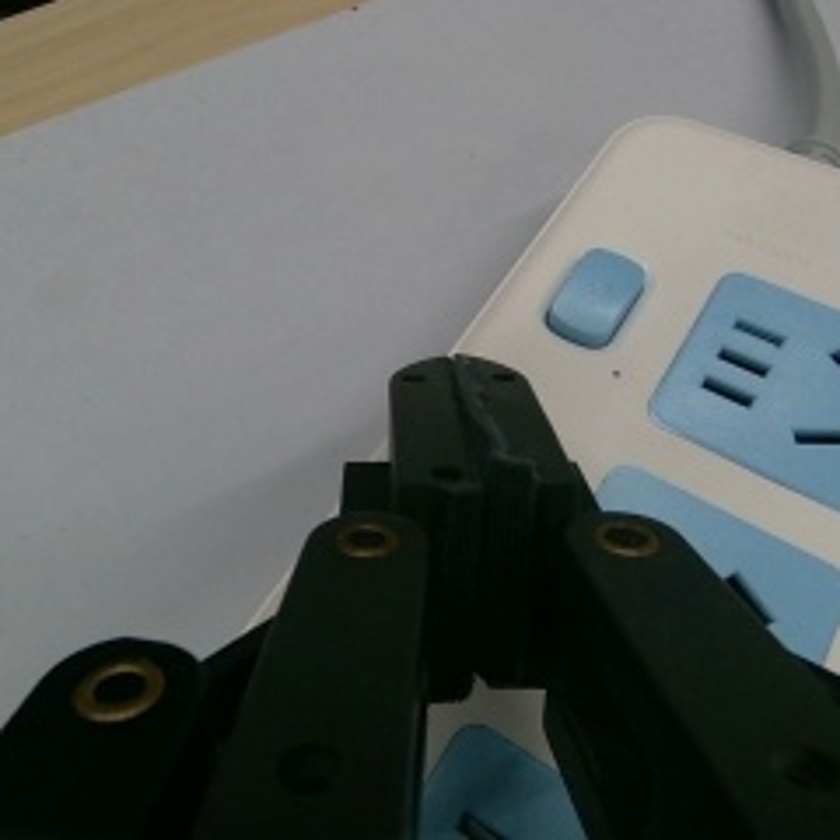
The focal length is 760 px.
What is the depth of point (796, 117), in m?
0.18
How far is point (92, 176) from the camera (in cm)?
19.3
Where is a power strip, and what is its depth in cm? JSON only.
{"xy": [782, 351], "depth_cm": 11.6}
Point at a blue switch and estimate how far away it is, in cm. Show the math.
Position in the image: (600, 295)
Edge pixels: (565, 278), (626, 319)
Span in the image = √((626 − 565)² + (319 − 278)²) = 73 px
True span ≈ 1.2 cm
Depth = focal length × true span ÷ span in the image = 760 × 1.2 ÷ 73 = 12.5 cm
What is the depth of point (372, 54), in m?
0.21
